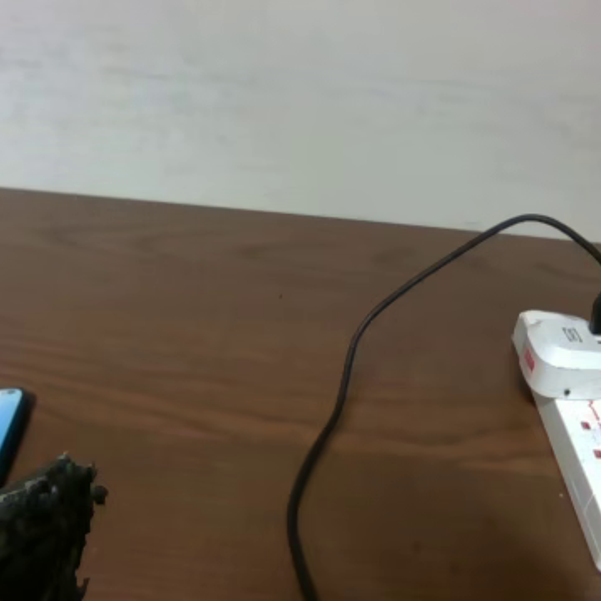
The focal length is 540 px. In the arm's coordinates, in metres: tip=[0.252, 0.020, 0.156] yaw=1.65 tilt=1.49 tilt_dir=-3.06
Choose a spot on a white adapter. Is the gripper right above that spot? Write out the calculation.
White adapter: at (583, 368)
Going straight down, the gripper lands: below the picture
Gap right in the picture ≈ 0.151 m
Gap up in the picture ≈ 0.195 m
Picture right, in the arm's axes = (cos(yaw), sin(yaw)) = (cos(1.65), sin(1.65)) = (-0.079, 0.997)
Picture up, in the arm's axes = (-sin(yaw), cos(yaw)) = (-0.997, -0.079)
Move = gap right × picture right + gap up × picture up = 0.151 × (-0.079, 0.997) + 0.195 × (-0.997, -0.079) = (-0.206, 0.135) m
Goal = tip + move = (0.252, 0.020) + (-0.206, 0.135) = (0.046, 0.155) m
Length of the move = √((-0.206)² + 0.135²) = 0.246 m
Lined up (within 0.02 m)? 0.246 ≥ 0.02, so no
